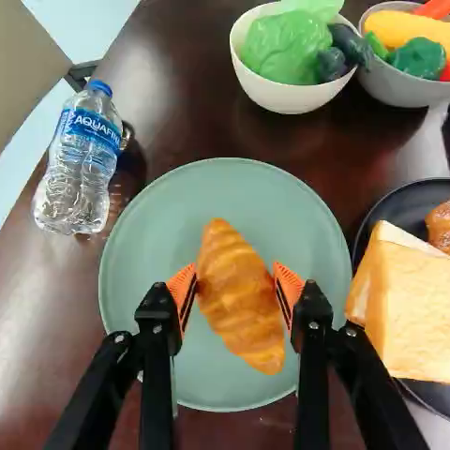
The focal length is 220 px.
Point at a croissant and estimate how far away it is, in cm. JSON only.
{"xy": [239, 298], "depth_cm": 17.5}
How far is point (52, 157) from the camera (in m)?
0.23
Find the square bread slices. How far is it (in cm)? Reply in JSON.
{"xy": [431, 320], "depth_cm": 18.3}
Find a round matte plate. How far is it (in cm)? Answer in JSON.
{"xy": [140, 234], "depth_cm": 24.8}
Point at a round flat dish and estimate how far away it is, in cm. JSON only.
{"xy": [390, 206], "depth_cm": 25.9}
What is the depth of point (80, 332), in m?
0.23
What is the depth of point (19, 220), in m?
0.27
